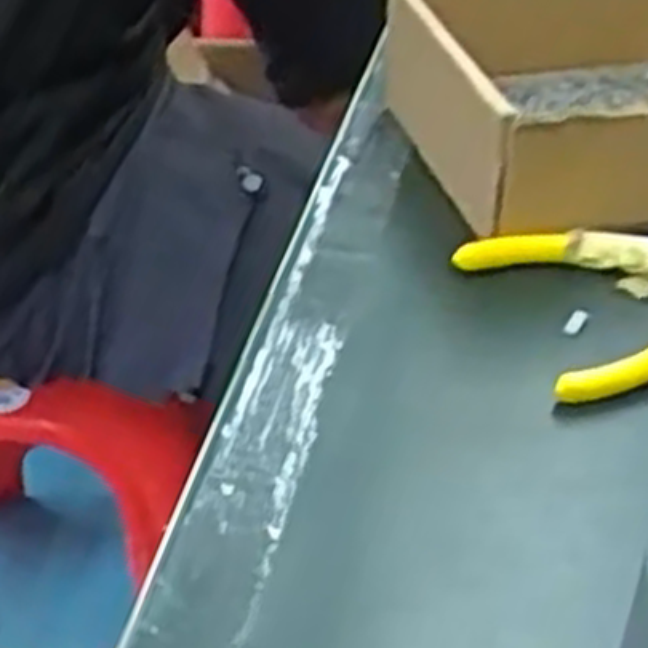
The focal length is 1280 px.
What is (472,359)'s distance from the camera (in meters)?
0.432

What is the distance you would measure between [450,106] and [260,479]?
0.220 meters

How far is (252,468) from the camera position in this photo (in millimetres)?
380

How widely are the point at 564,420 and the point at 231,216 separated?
0.467 meters

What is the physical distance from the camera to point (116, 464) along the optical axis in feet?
3.250

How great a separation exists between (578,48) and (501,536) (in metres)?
0.290

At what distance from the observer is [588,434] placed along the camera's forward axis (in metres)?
0.399

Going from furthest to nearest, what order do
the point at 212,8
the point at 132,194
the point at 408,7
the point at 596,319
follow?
1. the point at 212,8
2. the point at 132,194
3. the point at 408,7
4. the point at 596,319

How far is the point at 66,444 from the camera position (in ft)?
3.255

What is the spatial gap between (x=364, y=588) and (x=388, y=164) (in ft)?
0.800

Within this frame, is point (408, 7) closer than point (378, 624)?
No

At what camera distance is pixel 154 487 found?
0.985 metres

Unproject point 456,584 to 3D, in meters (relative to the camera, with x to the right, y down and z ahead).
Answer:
(0.037, 0.072, 0.346)

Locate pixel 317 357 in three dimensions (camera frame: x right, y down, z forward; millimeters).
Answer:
(-2, 11, 431)

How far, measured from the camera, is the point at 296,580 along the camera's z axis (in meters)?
0.350

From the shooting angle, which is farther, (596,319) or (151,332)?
(151,332)

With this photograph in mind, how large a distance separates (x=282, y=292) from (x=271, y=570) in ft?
0.461

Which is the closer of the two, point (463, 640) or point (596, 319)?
point (463, 640)

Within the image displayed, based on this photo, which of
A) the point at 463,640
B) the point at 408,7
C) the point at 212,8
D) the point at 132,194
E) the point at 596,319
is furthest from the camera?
the point at 212,8

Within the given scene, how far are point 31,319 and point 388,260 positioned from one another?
0.402m

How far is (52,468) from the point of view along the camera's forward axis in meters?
1.455

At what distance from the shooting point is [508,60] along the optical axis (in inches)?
22.82

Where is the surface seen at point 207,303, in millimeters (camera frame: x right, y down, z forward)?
(-77, -13, 849)
